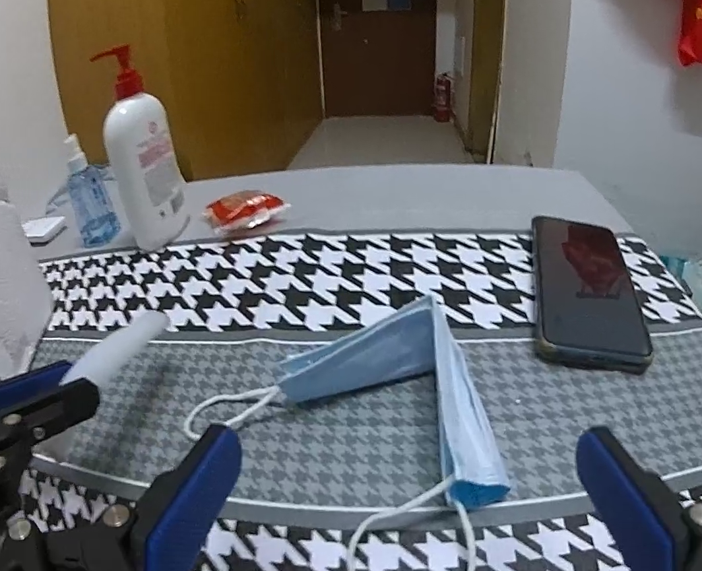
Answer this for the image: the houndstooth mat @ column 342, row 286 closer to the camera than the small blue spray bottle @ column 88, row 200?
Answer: Yep.
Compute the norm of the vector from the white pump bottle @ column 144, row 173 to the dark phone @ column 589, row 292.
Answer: 14.8 inches.
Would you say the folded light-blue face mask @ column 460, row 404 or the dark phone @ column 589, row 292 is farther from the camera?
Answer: The dark phone.
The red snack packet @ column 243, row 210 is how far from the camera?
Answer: 14.0 inches.
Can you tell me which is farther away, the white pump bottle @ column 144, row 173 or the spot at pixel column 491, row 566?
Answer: The white pump bottle @ column 144, row 173.
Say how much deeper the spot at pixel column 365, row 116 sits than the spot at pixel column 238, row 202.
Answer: 129.9 inches.
